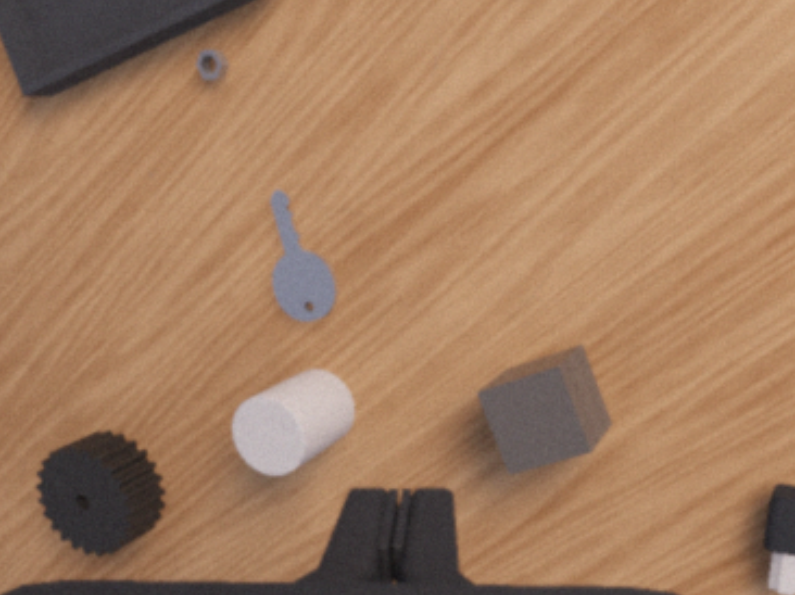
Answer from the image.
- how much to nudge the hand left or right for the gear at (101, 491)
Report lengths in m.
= 0.150 left
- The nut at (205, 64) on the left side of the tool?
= Yes
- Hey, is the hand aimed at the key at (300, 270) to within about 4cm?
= No
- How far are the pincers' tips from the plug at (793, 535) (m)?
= 0.176
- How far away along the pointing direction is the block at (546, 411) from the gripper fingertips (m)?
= 0.123
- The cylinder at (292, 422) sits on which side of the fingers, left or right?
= left
